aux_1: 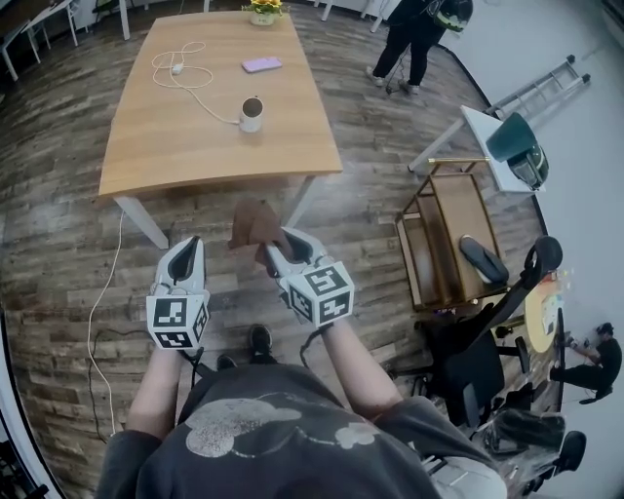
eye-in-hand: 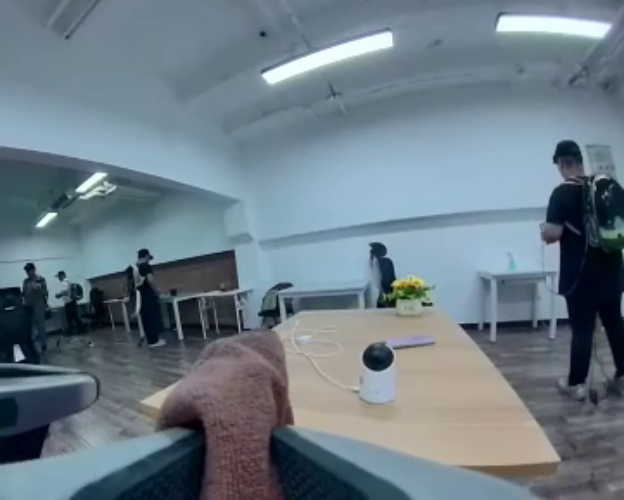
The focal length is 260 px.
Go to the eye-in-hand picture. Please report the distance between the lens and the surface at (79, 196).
I'd estimate 335 centimetres.
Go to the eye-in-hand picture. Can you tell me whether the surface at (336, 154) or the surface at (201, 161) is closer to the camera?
the surface at (201, 161)
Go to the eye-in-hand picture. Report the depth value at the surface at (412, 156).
It's roughly 336 centimetres from the lens.
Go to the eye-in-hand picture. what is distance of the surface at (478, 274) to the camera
319 centimetres from the camera.
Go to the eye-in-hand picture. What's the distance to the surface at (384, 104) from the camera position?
It's about 343 centimetres away.
